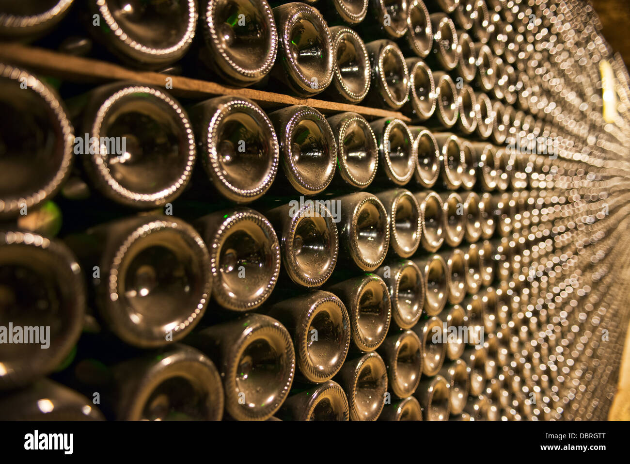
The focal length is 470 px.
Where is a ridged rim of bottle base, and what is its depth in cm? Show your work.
Position in the image: (117, 272)
Opposite edges: (131, 344), (179, 219)
Span in the image = √((179 - 131)² + (344 - 219)²) = 134 px
Physical span ≈ 8.9 cm
Distance from the camera = focal length × physical span / span in the image = 470 × 8.9 / 134 = 31.2 cm
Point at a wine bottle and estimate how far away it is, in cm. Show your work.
Position in the image: (146, 277)
Opposite edges: (97, 226), (194, 325)
Span in the image = √((194 - 97)² + (325 - 226)²) = 139 px
Physical span ≈ 9.5 cm
Distance from the camera = focal length × physical span / span in the image = 470 × 9.5 / 139 = 32.1 cm
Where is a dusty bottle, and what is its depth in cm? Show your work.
Position in the image: (155, 385)
Opposite edges: (73, 380), (223, 390)
Span in the image = √((223 - 73)² + (390 - 380)²) = 150 px
Physical span ≈ 10.4 cm
Distance from the camera = focal length × physical span / span in the image = 470 × 10.4 / 150 = 32.6 cm
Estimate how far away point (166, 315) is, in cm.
33.0
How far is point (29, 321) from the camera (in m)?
0.28
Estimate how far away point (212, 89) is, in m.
0.40
